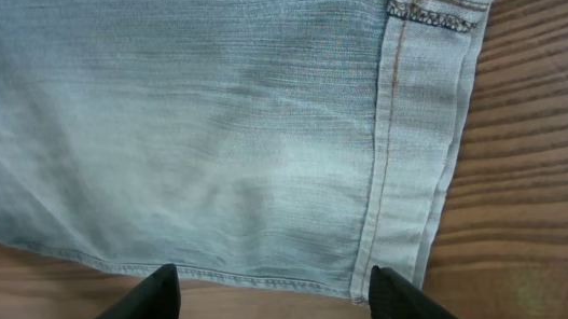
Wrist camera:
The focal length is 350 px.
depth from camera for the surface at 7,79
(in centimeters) 21.8 centimeters
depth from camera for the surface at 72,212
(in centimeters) 27.5 centimeters
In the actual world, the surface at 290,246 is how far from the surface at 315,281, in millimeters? 36 millimeters
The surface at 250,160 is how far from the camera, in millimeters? 201 millimeters
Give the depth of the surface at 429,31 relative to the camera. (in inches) 5.6 inches
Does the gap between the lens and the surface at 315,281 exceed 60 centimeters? no
